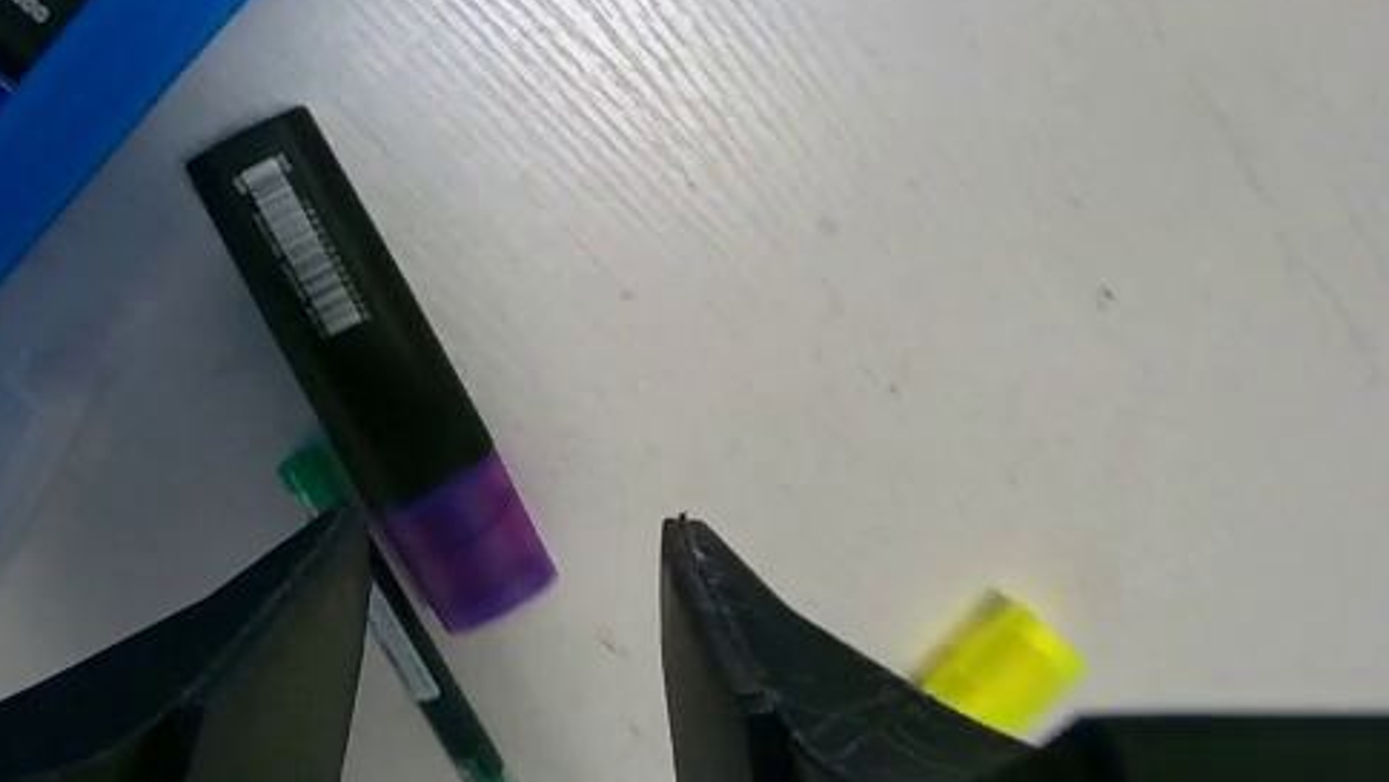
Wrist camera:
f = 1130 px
what length is the purple-tipped black marker seen at 408,433
Round it.
Roughly 4 inches.
How about the purple-tipped black marker seen at 408,433, does it exceed 2 inches across?
No.
I want to know how far the purple-tipped black marker seen at 408,433 is from the camera. Round it.
Roughly 8 inches.
